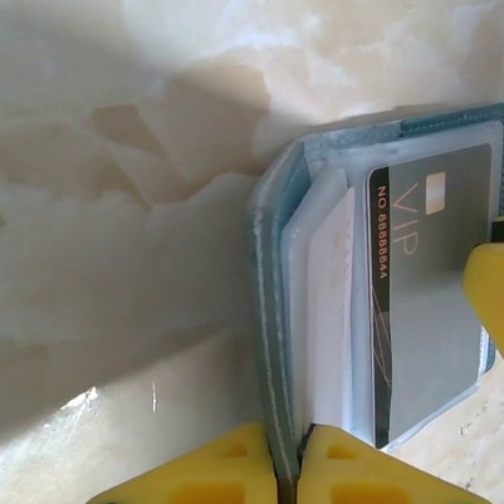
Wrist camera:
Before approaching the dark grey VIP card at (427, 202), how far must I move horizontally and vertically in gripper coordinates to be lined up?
0.038 m right, 0.029 m up

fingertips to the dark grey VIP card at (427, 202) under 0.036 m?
No

